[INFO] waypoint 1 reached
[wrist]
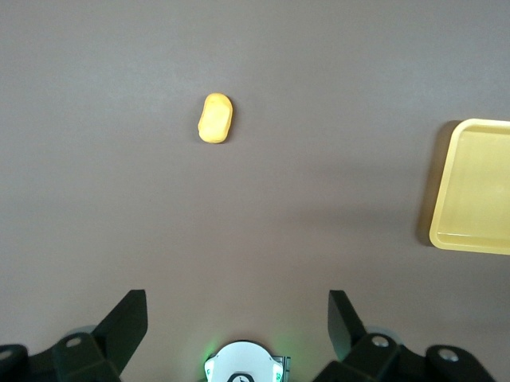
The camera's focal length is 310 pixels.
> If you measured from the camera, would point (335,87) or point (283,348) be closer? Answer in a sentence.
Point (335,87) is in front.
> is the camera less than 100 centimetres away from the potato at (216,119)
yes
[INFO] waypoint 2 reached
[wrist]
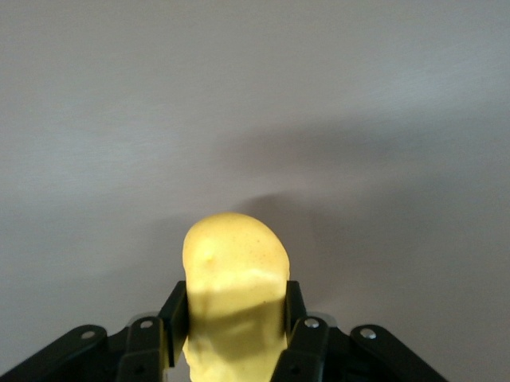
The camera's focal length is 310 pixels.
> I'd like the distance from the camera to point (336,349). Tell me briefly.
About 10.8 centimetres from the camera.
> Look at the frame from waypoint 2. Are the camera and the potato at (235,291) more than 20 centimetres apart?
no
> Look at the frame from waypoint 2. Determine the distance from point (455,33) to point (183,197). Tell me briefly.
Around 21.8 centimetres, point to point.
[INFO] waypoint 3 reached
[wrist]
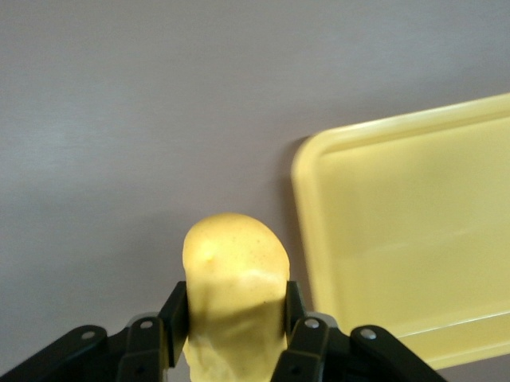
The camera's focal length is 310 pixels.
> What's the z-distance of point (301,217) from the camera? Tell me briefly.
Estimated at 28.5 centimetres.
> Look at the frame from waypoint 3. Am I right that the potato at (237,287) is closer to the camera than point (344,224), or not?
yes
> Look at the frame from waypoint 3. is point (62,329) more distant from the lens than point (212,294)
yes
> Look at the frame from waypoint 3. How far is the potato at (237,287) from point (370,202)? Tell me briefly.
Just about 21.0 centimetres.
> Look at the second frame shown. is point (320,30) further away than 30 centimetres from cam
no
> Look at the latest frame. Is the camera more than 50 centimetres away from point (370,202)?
no
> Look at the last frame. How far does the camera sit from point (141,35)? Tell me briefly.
26.2 centimetres or so.
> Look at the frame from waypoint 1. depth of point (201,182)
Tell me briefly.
64.5 centimetres, roughly.
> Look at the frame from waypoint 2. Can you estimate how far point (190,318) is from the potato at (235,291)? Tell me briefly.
Somewhere around 2.6 centimetres.
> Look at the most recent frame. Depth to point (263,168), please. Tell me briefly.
29.2 centimetres, roughly.
